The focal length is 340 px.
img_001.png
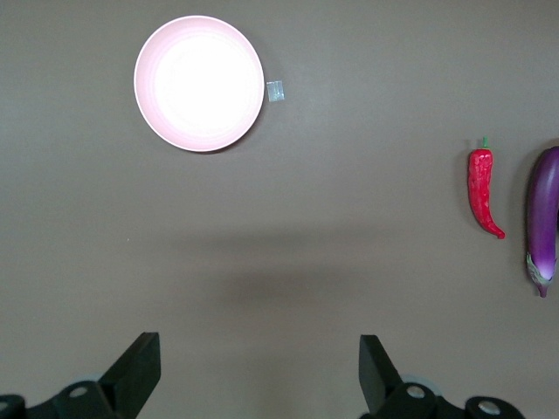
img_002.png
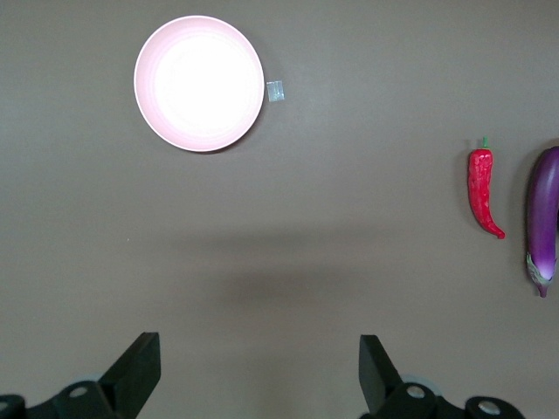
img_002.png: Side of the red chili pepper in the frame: right.
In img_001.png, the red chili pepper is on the right.
